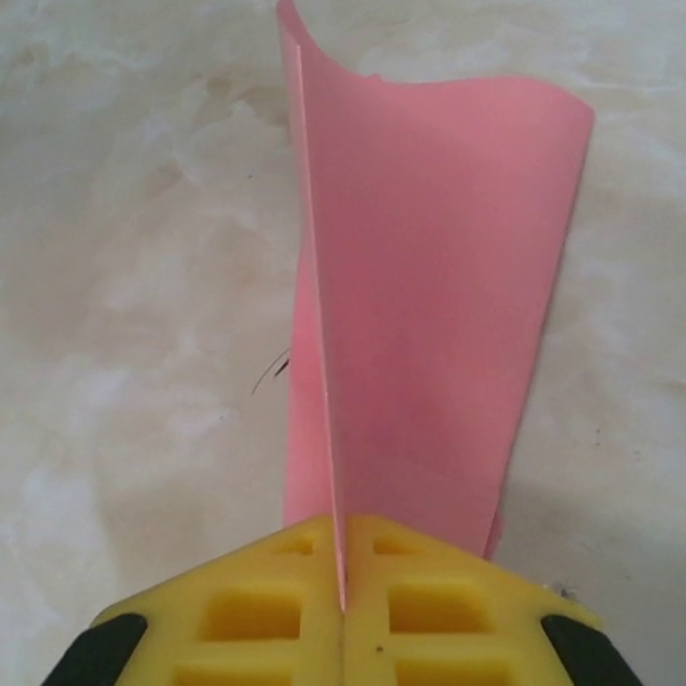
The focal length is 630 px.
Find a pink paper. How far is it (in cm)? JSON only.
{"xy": [437, 184], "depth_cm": 14.9}
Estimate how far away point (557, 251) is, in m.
0.136
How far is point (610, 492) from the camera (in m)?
0.109
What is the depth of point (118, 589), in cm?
12.2
